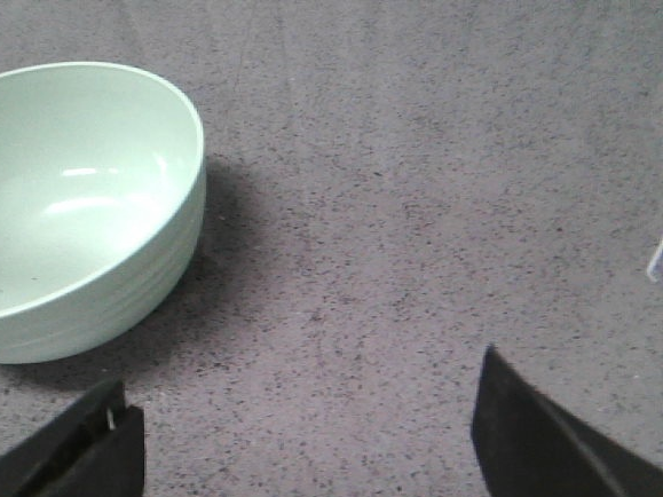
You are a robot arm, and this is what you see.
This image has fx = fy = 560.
<question>How far does the bowl at 69,168 sit to either side of the jaws?</question>
<answer>Left 15.7 cm</answer>
<question>Teleop check — nudging the hand 60 cm forward, would it still be short of the bowl at 69,168?</question>
<answer>No</answer>
